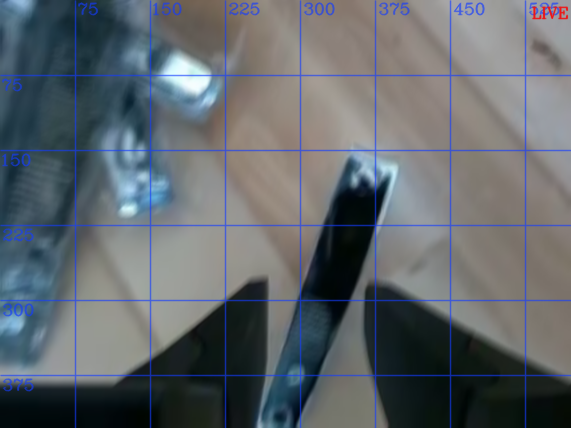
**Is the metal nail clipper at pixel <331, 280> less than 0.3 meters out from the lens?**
Yes

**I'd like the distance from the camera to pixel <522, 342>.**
0.120 meters

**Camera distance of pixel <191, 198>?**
0.134 meters

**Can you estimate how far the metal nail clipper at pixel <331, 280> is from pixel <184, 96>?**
0.067 meters

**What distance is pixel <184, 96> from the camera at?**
0.124 meters

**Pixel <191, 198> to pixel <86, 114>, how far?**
0.038 meters

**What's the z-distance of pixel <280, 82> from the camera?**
0.140 meters

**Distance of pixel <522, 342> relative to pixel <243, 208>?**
0.087 meters

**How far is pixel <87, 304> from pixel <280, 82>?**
0.092 meters

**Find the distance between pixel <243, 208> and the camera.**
0.132 meters

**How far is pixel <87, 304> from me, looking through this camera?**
0.130 meters

